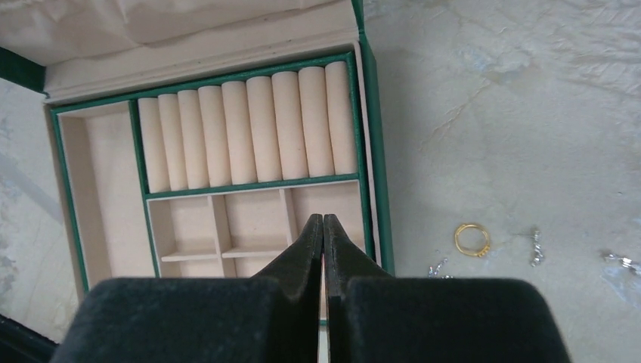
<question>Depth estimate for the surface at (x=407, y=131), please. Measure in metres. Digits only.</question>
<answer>0.228</answer>
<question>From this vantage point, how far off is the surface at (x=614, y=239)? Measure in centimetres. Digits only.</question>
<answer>20.5</answer>
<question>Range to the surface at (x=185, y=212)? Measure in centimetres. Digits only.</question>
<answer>22.7</answer>
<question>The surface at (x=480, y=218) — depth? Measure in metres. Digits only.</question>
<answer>0.223</answer>
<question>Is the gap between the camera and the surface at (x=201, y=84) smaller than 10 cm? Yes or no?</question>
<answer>No.</answer>
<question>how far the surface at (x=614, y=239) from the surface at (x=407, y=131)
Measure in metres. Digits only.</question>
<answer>0.147</answer>
